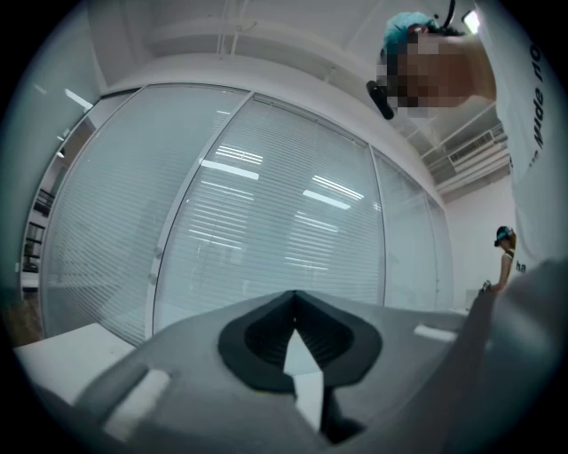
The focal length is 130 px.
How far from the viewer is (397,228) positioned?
971 millimetres

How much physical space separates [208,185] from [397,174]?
1889 mm

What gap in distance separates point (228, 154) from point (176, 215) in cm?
40.1

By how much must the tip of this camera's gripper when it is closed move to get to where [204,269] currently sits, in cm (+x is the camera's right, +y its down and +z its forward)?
(-32.1, 11.4, 35.5)

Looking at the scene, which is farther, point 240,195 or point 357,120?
point 357,120

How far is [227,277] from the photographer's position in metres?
0.487

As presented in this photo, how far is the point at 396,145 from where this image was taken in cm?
156.3

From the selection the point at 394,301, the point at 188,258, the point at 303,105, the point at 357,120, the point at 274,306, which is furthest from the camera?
the point at 357,120

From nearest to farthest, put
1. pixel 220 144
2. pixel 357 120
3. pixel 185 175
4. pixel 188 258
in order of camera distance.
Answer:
1. pixel 188 258
2. pixel 185 175
3. pixel 220 144
4. pixel 357 120

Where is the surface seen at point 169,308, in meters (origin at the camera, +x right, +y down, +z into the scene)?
(-0.447, 0.319, 0.377)

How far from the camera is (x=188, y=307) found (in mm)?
405

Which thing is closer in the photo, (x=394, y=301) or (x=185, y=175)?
(x=185, y=175)

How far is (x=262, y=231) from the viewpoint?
0.583m

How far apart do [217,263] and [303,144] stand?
2.887 feet

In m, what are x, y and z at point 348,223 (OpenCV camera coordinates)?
(0.385, -0.015, 0.769)

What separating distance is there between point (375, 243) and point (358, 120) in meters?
1.646

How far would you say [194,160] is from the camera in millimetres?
561

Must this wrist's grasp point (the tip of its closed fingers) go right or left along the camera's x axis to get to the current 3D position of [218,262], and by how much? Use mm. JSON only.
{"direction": "left", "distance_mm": 270}

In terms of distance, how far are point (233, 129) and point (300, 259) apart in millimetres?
850

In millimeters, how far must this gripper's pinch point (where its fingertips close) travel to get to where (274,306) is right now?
35

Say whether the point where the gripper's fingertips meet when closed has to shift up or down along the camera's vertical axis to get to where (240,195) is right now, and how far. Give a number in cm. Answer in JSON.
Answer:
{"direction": "up", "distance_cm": 19.7}

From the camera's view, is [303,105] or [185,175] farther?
[303,105]

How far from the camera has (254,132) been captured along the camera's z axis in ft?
2.389

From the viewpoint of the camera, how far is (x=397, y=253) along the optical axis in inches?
35.16

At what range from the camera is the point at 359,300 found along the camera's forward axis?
2.169ft

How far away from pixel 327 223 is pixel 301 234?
177 mm

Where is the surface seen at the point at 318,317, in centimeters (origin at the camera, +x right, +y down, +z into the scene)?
(2.1, 5.7, 7.3)
